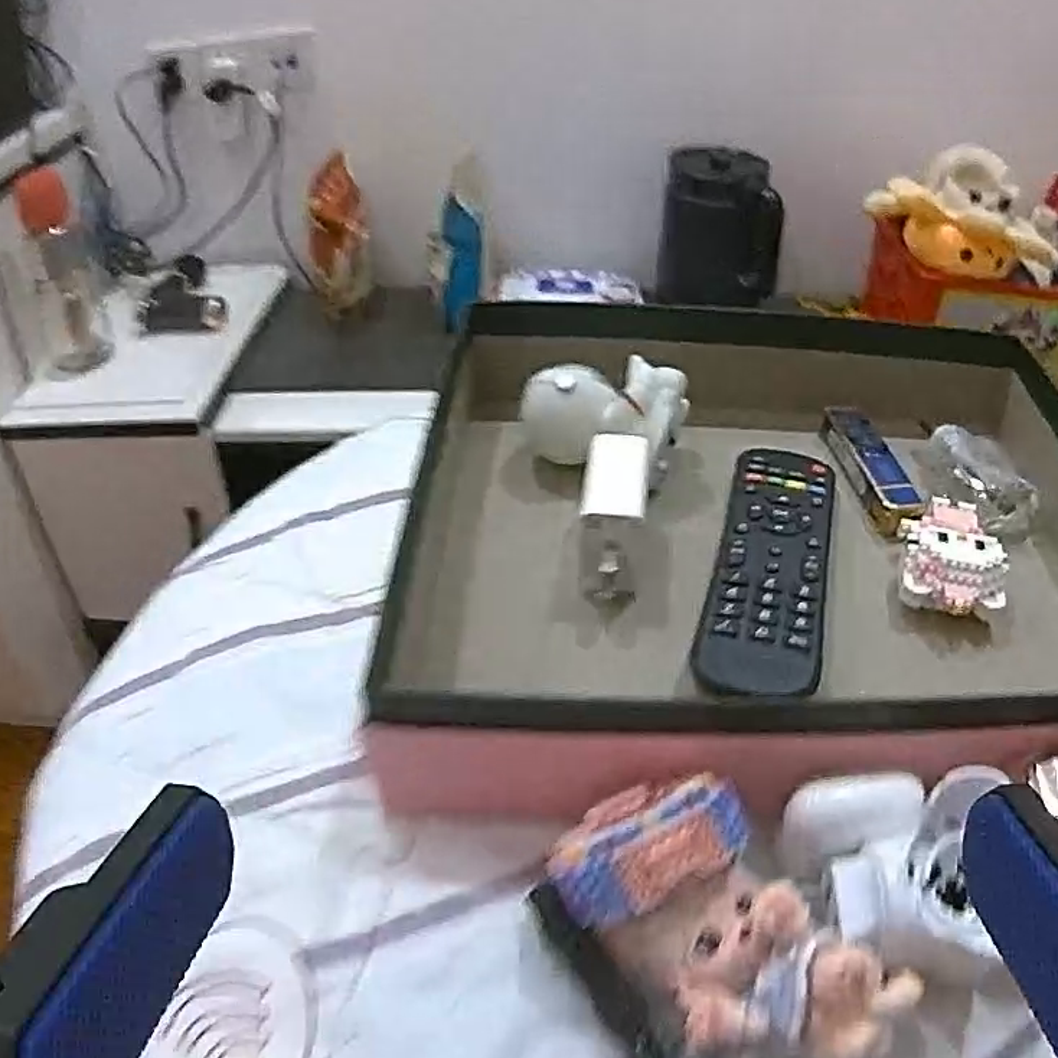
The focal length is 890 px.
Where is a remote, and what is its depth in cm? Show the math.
Position in the image: (760, 575)
Opposite edges: (713, 572), (829, 580)
Size in pixels = sqrt((829 - 713)**2 + (580 - 572)**2) = 116 px
Actual size ~ 4.5 cm
Depth = focal length * actual size / size in pixels = 890 * 4.5 / 116 = 34.5 cm
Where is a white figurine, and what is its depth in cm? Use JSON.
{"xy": [600, 408], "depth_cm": 36.7}
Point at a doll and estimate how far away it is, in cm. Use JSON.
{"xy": [787, 972], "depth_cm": 19.5}
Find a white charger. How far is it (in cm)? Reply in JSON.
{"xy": [621, 492], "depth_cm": 32.7}
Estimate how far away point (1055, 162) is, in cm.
109.7
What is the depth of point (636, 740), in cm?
24.2
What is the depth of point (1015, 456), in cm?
41.0
